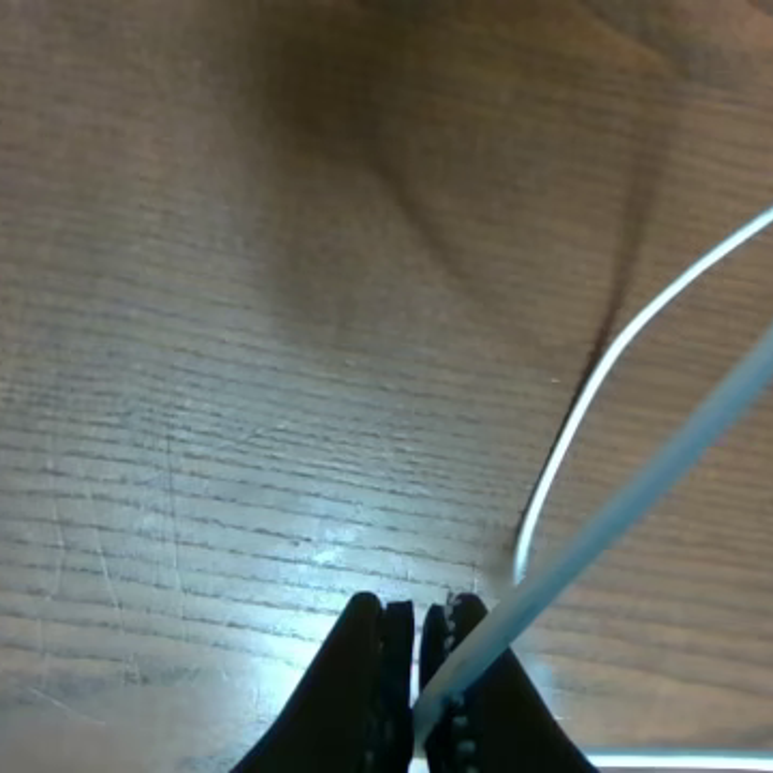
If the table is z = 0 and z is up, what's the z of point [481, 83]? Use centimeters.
Roughly 0.0 centimetres

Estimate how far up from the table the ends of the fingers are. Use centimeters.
Roughly 9.8 centimetres

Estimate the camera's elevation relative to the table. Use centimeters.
Roughly 18.2 centimetres

